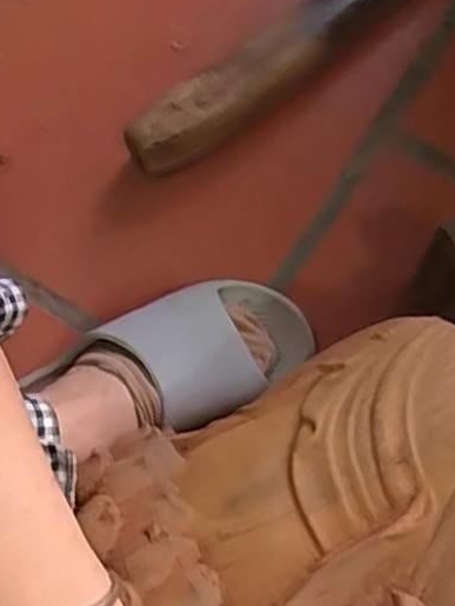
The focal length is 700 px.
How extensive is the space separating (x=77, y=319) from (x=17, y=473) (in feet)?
1.101

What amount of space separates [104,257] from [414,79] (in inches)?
12.07

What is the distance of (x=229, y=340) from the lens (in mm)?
490

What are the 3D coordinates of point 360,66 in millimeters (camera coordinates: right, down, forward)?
(116, -206, 613)

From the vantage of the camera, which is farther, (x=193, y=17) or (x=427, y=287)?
(x=193, y=17)

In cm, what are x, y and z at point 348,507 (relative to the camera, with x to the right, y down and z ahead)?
(5.3, 8.9, 30.6)

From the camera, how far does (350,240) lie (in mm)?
559

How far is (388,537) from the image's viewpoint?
295 millimetres

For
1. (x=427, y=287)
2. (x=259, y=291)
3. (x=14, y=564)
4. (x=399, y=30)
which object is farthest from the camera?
(x=399, y=30)

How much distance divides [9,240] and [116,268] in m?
0.089

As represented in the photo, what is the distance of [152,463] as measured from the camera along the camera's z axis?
0.342 meters

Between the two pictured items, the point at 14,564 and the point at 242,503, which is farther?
the point at 242,503

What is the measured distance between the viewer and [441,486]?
11.79 inches

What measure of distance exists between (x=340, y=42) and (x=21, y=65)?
10.76 inches

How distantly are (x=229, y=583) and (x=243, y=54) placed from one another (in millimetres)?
411

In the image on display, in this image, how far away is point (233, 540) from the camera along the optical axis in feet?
1.020

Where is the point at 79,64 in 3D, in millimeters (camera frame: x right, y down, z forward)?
(-128, -207, 615)

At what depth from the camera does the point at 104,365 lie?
47.5 centimetres

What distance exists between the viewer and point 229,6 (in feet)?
2.112

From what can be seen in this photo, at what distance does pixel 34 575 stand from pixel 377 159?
1.475ft

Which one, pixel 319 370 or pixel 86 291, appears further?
pixel 86 291

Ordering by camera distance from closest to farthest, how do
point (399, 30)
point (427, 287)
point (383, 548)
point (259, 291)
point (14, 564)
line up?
1. point (14, 564)
2. point (383, 548)
3. point (427, 287)
4. point (259, 291)
5. point (399, 30)

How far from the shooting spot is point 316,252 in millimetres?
560
